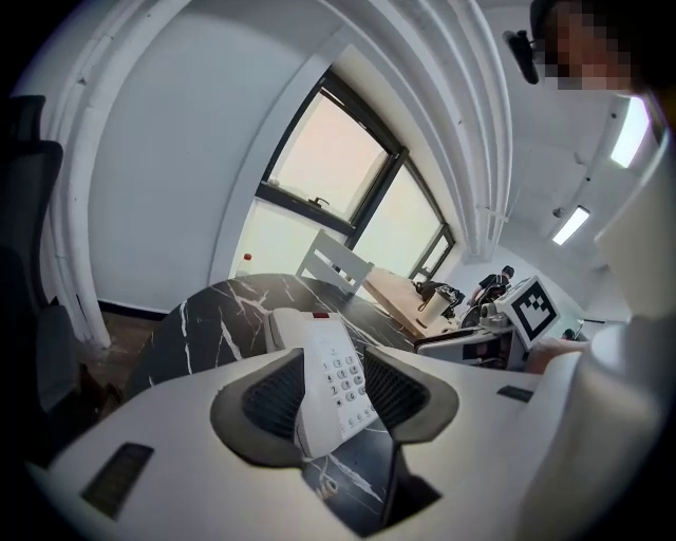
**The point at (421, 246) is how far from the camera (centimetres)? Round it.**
234 centimetres

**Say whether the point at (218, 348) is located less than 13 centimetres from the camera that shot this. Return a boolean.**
false

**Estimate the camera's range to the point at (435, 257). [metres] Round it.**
2.83 metres

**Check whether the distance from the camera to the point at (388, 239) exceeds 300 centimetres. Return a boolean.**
false

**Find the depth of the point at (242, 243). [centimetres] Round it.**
101 centimetres

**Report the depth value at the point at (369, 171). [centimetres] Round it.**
121 centimetres

